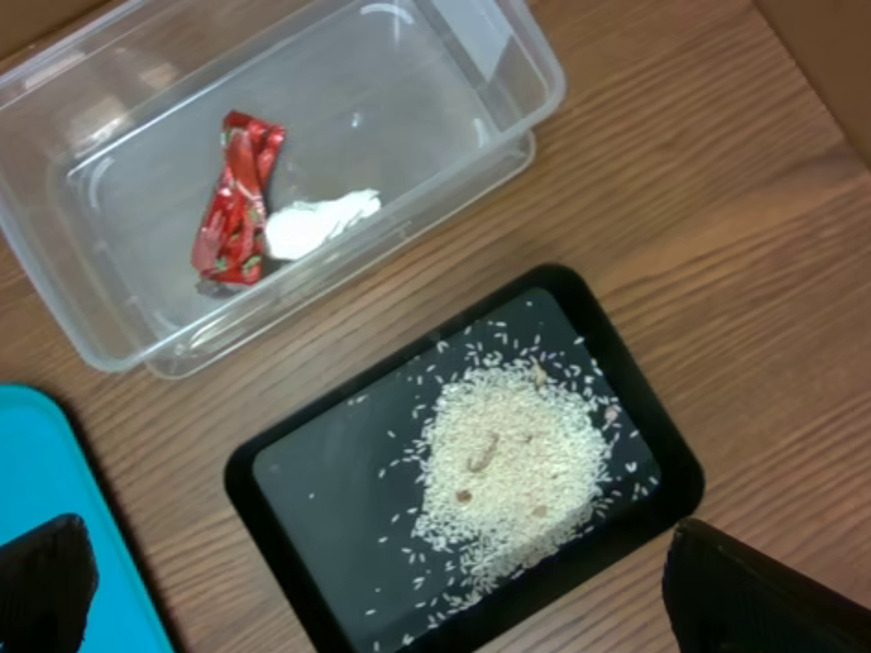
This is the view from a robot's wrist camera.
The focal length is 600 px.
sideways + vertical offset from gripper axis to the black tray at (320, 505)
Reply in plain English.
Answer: Move 40mm to the left and 215mm down.
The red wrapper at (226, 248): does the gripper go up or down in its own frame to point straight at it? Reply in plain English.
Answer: Shift down.
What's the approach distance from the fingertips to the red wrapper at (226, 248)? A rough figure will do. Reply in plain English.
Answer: 311mm more.
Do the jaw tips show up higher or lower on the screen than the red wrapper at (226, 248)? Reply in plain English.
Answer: In the camera image, the jaw tips appear lower than the red wrapper at (226, 248).
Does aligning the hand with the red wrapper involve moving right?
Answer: No
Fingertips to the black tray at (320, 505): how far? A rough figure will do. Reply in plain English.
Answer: Looks like 340mm.
